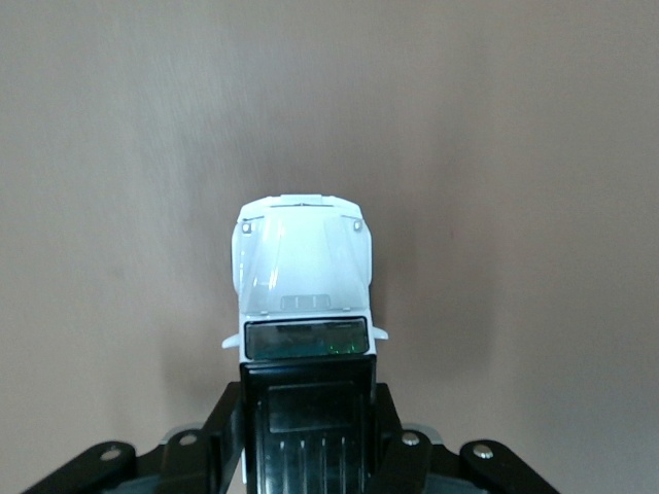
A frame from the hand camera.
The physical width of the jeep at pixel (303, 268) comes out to 5.0 centimeters.
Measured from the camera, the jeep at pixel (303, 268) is 14.0 centimeters away.
